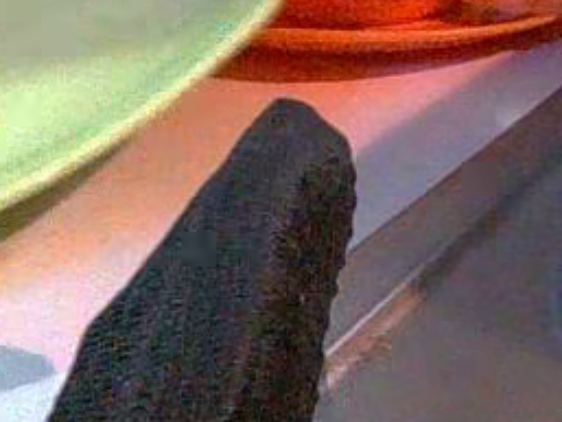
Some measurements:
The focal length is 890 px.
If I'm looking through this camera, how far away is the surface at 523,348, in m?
0.167 m
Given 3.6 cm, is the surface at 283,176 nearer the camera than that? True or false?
False
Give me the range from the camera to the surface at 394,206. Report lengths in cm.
22.5 cm
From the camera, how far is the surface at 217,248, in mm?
77 mm
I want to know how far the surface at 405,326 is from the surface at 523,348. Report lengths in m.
0.024 m
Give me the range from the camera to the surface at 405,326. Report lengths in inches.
6.9 in
